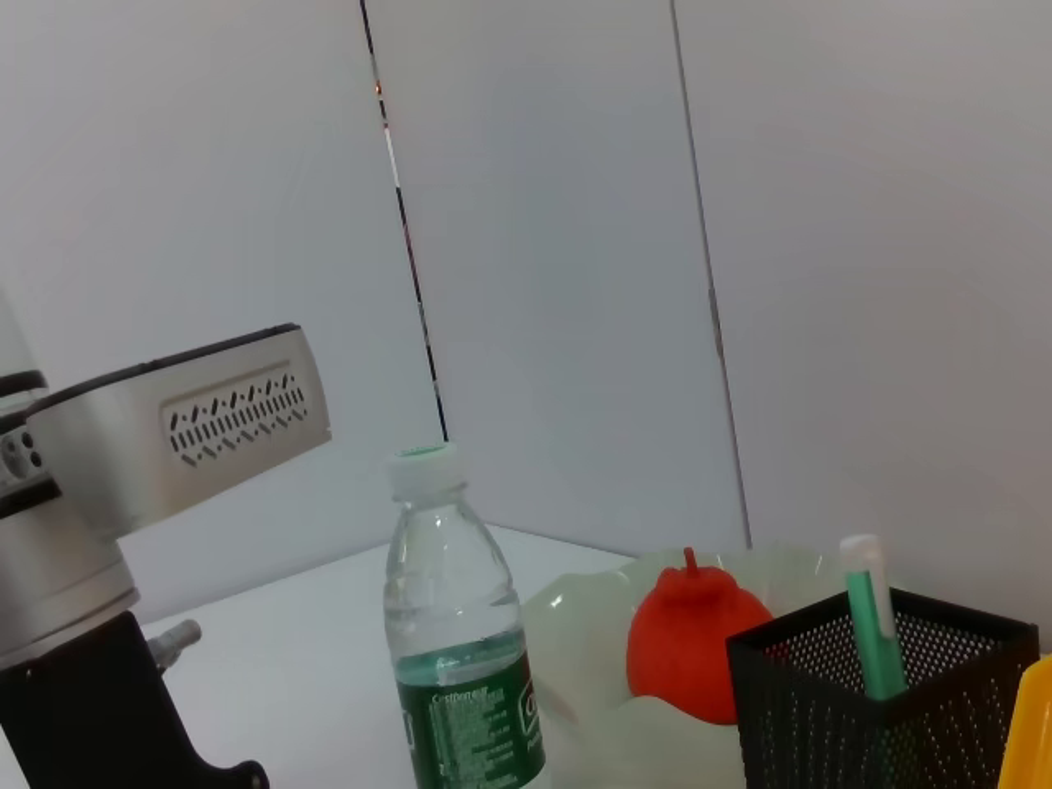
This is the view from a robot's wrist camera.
<question>How much jaw opening does the bottle cap at (x=421, y=472) require?
[a] 0.04 m [b] 0.02 m [c] 0.06 m [d] 0.03 m</question>
<answer>b</answer>
<question>What distance separates the pale fruit plate at (x=622, y=740) from the green label at (x=472, y=732)?
[a] 0.08 m [b] 0.30 m [c] 0.15 m [d] 0.04 m</question>
<answer>a</answer>
<question>What does the bottle cap at (x=421, y=472) measure lengthwise?
[a] 0.03 m [b] 0.01 m</question>
<answer>a</answer>
<question>Range to the pale fruit plate at (x=622, y=740)?
[a] 0.45 m [b] 0.10 m [c] 0.21 m [d] 0.96 m</question>
<answer>a</answer>
